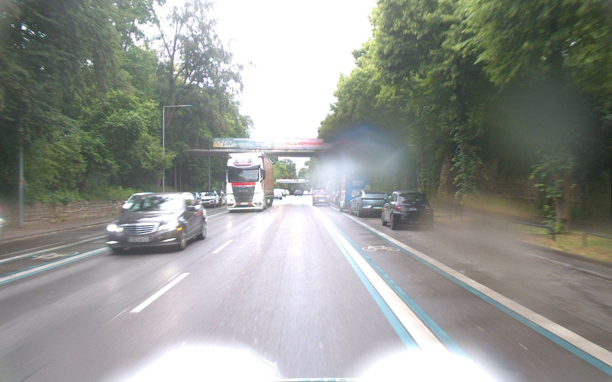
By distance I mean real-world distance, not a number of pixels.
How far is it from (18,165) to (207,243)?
39.8ft

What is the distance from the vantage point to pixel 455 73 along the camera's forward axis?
19201 mm

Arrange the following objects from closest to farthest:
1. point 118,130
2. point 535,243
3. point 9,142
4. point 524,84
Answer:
1. point 535,243
2. point 524,84
3. point 9,142
4. point 118,130

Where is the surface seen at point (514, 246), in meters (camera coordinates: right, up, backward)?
(5.49, -1.50, -13.90)

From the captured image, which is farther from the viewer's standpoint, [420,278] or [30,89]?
[30,89]

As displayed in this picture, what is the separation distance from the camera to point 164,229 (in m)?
13.2

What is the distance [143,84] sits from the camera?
133ft

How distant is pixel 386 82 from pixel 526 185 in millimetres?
11570

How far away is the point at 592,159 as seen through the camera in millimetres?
22472

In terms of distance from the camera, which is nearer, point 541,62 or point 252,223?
point 541,62

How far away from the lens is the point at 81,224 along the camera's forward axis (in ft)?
77.9

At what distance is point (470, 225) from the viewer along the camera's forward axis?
19185 millimetres

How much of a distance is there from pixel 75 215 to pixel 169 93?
71.8 ft

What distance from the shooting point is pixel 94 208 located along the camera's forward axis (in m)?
29.6

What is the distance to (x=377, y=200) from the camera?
1146 inches

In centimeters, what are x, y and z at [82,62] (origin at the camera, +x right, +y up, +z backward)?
(-986, 517, -2222)

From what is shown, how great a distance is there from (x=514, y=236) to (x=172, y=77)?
38.6 m

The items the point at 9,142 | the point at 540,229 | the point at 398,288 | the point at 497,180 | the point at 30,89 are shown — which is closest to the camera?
the point at 398,288

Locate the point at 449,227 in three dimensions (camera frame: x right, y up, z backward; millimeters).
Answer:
(5549, -1490, -20550)

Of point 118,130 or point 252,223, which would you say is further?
point 118,130

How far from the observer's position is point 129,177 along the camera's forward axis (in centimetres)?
3980

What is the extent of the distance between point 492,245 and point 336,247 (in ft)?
15.4

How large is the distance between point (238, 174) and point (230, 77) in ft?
55.1
